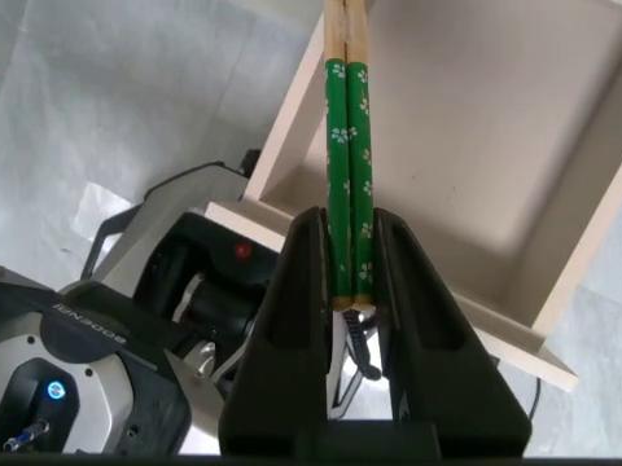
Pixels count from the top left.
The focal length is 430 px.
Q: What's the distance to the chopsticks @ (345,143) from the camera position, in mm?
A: The chopsticks @ (345,143) sits about 130 mm away.
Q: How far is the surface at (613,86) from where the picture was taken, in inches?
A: 19.7 in or so.
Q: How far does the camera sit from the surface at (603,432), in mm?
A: 928 mm from the camera.
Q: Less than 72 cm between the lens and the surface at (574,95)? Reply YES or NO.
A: YES
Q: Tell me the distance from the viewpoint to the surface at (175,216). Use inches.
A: Roughly 31.2 in from the viewpoint.
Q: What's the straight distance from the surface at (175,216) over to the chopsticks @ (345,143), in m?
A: Looks like 0.713 m.
